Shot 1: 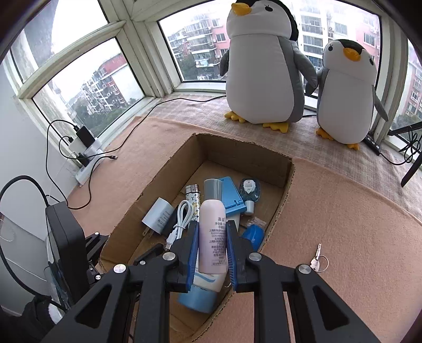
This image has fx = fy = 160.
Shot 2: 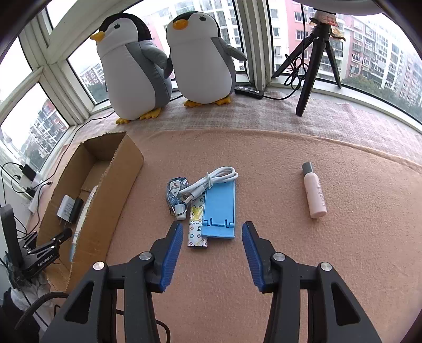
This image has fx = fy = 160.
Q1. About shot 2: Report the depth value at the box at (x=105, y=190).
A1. Roughly 0.180 meters.

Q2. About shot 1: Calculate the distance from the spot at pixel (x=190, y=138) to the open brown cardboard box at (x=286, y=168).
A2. Best guess: 0.154 meters.

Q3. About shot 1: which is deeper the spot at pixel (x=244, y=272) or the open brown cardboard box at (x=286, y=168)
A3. Farther: the open brown cardboard box at (x=286, y=168)

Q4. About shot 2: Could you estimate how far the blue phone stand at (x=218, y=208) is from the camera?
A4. Looks like 0.186 meters.

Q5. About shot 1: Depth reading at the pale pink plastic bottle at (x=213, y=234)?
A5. That's 0.108 meters.

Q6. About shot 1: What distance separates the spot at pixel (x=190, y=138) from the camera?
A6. Around 0.255 meters.

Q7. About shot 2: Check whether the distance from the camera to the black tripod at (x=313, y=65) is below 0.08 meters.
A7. Nope

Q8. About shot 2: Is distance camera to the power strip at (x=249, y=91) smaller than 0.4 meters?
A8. Yep

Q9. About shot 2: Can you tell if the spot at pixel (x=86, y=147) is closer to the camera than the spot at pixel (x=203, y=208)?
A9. Nope

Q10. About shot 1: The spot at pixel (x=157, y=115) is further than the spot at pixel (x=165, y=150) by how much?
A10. Approximately 0.126 meters.

